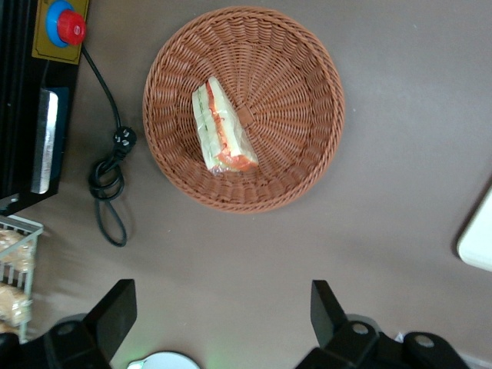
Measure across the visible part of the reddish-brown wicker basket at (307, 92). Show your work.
Real span ≈ 29.1 cm
Edge pixels: (142, 110), (344, 110)
Span in the image = 344 - 142 = 202 px
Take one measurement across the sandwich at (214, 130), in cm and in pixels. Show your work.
Real span ≈ 6.1 cm
Edge pixels: (198, 138), (238, 119)
Span in the image = √((238 - 198)² + (138 - 119)²) = 44 px
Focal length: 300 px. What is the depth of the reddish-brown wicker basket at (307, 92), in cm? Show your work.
Distance = focal length · real span / span in the image = 300 · 29.1 / 202 = 43.2 cm
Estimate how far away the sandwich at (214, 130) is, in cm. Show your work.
Distance = focal length · real span / span in the image = 300 · 6.1 / 44 = 41.6 cm
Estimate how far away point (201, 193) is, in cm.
47.7
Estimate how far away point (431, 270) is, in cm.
54.8
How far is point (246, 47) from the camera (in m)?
0.442
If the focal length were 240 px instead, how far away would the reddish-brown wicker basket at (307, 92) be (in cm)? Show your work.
Distance = focal length · real span / span in the image = 240 · 29.1 / 202 = 34.6 cm
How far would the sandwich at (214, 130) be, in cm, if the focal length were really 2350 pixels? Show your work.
Distance = focal length · real span / span in the image = 2350 · 6.1 / 44 = 325.8 cm
